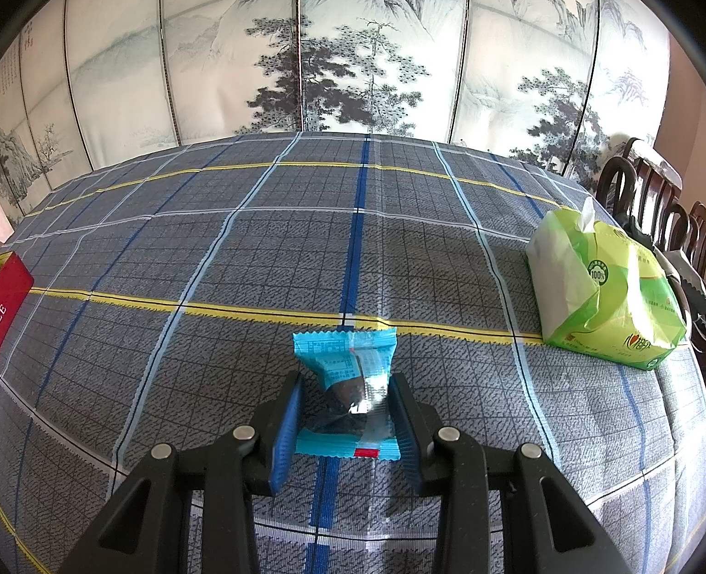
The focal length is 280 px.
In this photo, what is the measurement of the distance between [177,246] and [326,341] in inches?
6.51

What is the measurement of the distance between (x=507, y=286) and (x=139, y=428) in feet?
0.792

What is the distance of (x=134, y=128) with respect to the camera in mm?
713

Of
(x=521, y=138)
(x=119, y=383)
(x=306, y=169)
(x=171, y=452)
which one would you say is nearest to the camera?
(x=171, y=452)

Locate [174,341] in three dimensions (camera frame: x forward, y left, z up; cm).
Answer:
(13.5, 10.2, -3.0)

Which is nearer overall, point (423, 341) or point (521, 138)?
point (423, 341)

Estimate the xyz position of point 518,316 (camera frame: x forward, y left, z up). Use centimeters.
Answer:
(15.9, -10.8, -1.7)

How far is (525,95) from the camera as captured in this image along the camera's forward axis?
2.134 ft

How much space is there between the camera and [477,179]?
0.304 meters

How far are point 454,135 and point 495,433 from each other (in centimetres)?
97.9

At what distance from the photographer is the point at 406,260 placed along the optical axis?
0.617 ft

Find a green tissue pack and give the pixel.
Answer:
[601,296]

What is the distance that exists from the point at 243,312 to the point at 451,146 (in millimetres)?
412

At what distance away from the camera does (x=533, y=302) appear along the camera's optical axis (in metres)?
0.168

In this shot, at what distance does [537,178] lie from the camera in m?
0.358

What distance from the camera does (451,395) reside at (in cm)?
12.2

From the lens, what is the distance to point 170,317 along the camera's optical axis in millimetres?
147

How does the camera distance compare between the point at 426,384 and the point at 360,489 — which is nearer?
the point at 360,489

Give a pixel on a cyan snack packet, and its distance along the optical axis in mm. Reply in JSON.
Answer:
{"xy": [349, 378], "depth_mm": 100}
